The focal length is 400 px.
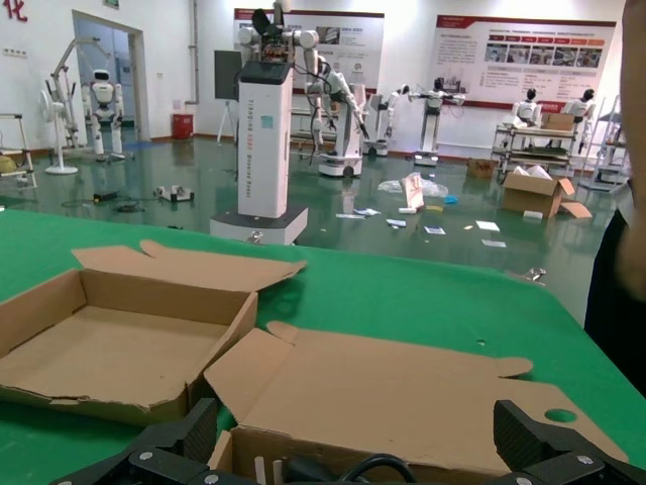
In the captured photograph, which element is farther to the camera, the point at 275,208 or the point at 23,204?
the point at 23,204

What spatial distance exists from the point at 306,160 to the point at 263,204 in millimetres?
3536

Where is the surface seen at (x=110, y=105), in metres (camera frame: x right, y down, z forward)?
(-2.960, -1.920, 5.403)

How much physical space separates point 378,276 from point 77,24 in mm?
6471

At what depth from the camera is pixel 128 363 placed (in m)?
0.43

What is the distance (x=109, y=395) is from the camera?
378 mm

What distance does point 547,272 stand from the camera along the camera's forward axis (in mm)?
2876

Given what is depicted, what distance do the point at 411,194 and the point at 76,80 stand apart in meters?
4.72

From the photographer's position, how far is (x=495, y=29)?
19.714 feet

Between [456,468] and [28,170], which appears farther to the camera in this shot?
[28,170]

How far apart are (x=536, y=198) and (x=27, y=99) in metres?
6.18

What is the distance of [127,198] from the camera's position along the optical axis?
4.00 metres

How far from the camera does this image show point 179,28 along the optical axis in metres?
6.50

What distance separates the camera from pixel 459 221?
12.889ft

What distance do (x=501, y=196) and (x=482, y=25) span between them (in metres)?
2.86

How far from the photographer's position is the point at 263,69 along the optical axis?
248.9 cm

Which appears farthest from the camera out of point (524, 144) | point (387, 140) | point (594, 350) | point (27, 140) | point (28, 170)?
point (387, 140)

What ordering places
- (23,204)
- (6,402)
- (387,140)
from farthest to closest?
(387,140), (23,204), (6,402)

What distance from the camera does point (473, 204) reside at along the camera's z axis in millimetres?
4647

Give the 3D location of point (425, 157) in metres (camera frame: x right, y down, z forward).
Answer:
(1.644, -1.438, 6.483)

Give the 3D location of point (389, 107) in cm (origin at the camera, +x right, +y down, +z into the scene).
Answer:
(101.9, -218.8, 629.7)

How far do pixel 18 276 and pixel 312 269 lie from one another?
0.46 m

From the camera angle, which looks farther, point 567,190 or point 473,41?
point 473,41
